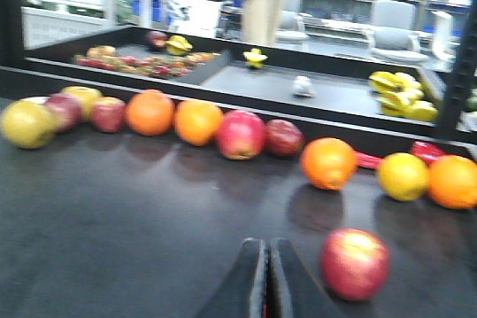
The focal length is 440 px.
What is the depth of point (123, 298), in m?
0.486
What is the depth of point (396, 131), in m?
1.018
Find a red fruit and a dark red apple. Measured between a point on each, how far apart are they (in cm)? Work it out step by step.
Red fruit: pixel (240, 135), depth ≈ 82.5 cm
Dark red apple: pixel (65, 105), depth ≈ 86.5 cm
Difference across the image ≈ 34.9 cm
Depth difference = 86.5 - 82.5 = 4.0 cm
Total distance = sqrt(difference across the image^2 + depth difference^2) = sqrt(34.9^2 + 4.0^2) = 35.1 cm
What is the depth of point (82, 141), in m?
0.865
